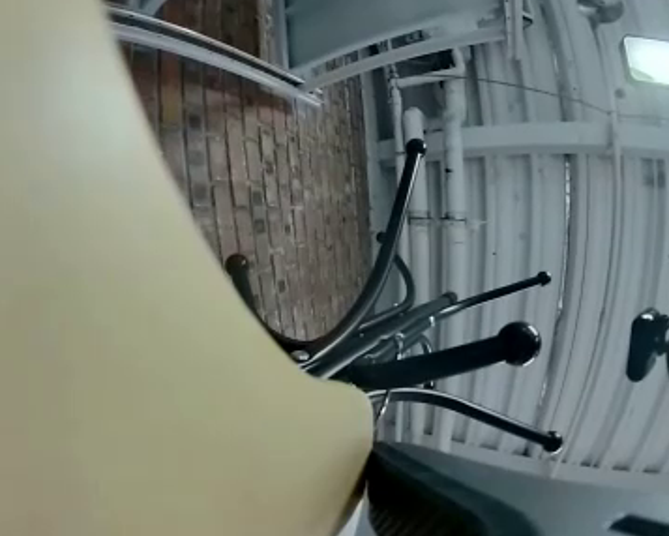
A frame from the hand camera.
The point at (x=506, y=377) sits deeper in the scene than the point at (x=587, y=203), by 32.2 cm.
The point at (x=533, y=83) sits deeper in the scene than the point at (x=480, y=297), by 80.1 cm.
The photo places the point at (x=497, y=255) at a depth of 143.3 cm.
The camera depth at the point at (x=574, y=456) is 123.2 cm.
